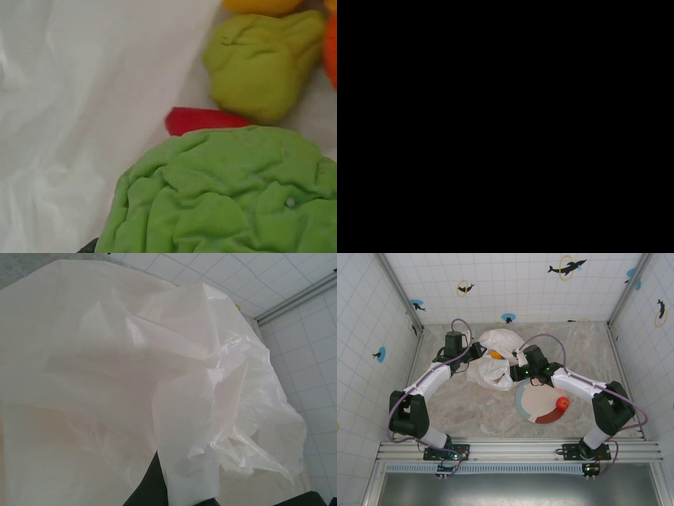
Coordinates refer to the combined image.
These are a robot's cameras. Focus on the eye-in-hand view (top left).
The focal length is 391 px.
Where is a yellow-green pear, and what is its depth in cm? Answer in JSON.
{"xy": [265, 61], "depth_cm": 21.8}
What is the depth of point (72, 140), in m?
0.36
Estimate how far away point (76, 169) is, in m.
0.34
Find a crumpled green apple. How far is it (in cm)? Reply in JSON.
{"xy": [233, 246], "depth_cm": 7.5}
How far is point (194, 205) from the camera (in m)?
0.08
